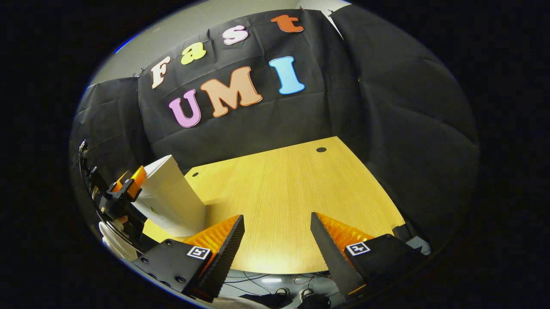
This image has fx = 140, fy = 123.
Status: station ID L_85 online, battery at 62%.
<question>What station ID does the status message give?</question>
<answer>The station ID is L_85.</answer>
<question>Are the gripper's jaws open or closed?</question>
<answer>They are open.</answer>
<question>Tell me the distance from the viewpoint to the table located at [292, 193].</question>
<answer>about 45.8 centimetres</answer>
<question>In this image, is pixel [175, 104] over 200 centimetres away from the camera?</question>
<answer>no</answer>
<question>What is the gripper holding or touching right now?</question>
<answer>The gripper doesn't appear to be holding anything between its jaws.</answer>
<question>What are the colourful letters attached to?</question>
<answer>The black cloth backdrop.</answer>
